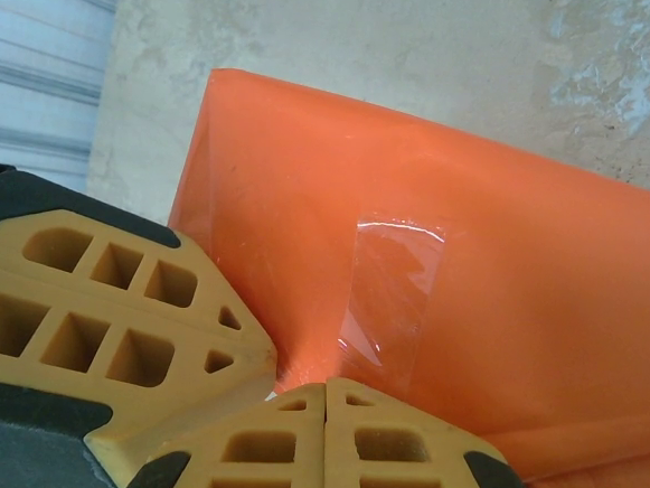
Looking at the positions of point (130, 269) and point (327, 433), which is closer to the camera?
point (327, 433)

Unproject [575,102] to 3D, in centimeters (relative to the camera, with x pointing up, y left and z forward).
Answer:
(6.5, -11.5, 20.0)

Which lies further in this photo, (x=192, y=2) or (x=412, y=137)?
(x=192, y=2)

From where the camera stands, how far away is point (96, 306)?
8.5 centimetres

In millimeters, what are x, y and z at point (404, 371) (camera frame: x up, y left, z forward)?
(-24, -15, 82)

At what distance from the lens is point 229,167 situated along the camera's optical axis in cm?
11.5

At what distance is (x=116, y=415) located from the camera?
0.07 metres

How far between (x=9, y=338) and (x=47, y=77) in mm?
557

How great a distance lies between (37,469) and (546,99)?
23.2 cm

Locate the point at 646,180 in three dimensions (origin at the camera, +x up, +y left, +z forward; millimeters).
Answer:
(27, -135, 183)

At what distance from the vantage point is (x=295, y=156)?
10.1 centimetres

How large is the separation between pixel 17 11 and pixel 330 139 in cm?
55.8

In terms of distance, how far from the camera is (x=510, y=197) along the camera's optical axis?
0.07m

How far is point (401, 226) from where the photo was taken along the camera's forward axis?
81 millimetres

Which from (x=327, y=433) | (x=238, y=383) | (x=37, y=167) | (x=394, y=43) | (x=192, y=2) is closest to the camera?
(x=327, y=433)

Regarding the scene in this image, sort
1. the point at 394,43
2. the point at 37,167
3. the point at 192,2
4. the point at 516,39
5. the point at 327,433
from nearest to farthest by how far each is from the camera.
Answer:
the point at 327,433 < the point at 516,39 < the point at 394,43 < the point at 192,2 < the point at 37,167

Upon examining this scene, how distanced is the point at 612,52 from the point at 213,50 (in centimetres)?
30.6

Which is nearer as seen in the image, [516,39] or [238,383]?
[238,383]

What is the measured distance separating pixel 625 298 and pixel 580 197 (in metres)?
0.02

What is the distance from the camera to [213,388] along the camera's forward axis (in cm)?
8.7

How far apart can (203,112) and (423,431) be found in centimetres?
10.1

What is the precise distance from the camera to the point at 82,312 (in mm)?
83

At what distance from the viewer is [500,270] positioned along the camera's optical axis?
0.07m
